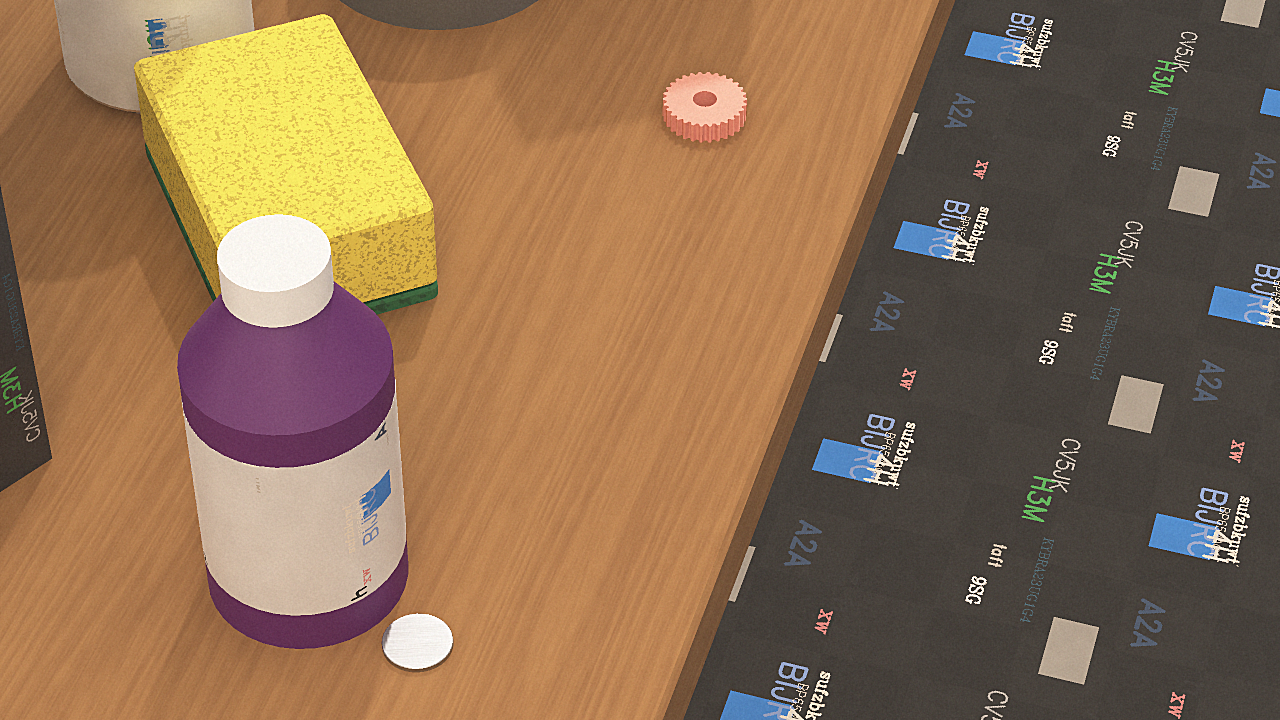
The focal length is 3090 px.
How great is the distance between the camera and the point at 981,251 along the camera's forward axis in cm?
199.2

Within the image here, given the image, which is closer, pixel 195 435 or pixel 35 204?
pixel 195 435

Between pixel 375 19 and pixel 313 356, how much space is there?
0.961 ft

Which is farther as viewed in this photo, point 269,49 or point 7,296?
point 269,49

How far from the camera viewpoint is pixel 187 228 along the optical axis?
0.998 meters

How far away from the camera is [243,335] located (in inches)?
32.38

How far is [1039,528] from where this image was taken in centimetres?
182.4

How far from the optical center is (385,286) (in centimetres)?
97.8

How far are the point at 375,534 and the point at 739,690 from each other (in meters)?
0.886

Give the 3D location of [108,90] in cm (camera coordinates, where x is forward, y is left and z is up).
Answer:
(104.6, 18.0, 9.1)

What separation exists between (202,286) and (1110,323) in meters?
1.046

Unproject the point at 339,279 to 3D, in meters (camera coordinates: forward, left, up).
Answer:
(0.968, 0.094, 0.025)

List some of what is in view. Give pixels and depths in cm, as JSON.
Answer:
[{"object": "sponge", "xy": [288, 156], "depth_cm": 97.9}, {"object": "coin", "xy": [417, 643], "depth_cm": 88.9}]

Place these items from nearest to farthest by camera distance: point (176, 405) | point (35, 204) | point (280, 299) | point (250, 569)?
point (280, 299)
point (250, 569)
point (176, 405)
point (35, 204)

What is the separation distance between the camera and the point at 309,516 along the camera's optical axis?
33.48 inches

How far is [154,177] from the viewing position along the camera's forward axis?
103.3 cm

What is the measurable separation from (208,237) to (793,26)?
0.241 meters

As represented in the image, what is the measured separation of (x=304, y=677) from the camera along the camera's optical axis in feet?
2.894
